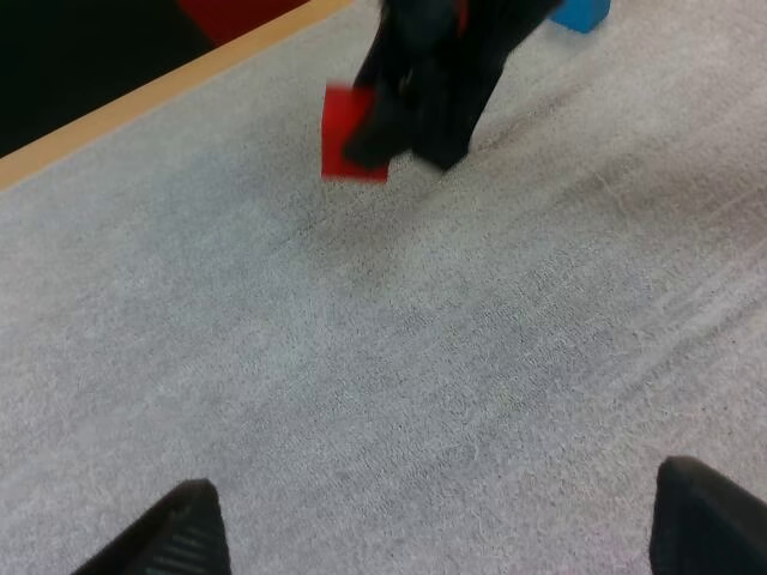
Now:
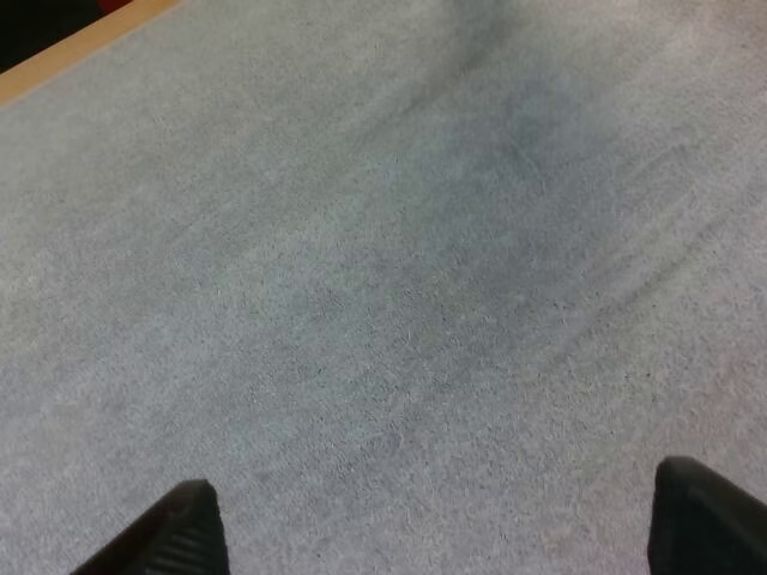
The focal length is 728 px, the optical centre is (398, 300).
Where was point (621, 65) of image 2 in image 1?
[709, 107]
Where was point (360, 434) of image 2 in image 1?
[436, 444]
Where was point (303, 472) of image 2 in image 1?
[381, 475]
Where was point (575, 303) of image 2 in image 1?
[654, 334]
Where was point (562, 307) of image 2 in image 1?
[641, 336]
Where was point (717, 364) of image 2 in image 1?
out of view
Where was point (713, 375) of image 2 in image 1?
out of view
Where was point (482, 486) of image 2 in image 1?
[553, 504]
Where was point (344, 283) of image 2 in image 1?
[428, 301]
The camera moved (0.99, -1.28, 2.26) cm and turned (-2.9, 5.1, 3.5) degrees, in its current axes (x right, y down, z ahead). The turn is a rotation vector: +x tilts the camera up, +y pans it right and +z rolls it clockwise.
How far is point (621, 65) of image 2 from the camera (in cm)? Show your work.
Match in image 1: (709, 107)
Lens distortion: small
With the camera's turn undone = (709, 107) rotated by (2.9, -5.1, -3.5) degrees = (626, 58)
Parallax in y = 58 − 65 = -7 px, too small to triangulate
Depth ≈ 56.1 cm
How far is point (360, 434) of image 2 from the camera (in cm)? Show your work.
Match in image 1: (436, 444)
Lens distortion: small
With the camera's turn undone = (436, 444) rotated by (2.9, -5.1, -3.5) degrees = (379, 405)
Parallax in y = 405 − 434 = -29 px
Pixels from centre = 405 − 300 = 105 px
Depth = (focal length × move down − pixels from centre × move ahead) / parallax = (728 × (-1.28) − 105 × 2.26) / (-29) = (-931.84 − 237.3) / (-29) = -1169.14 / (-29) = 40.3 cm
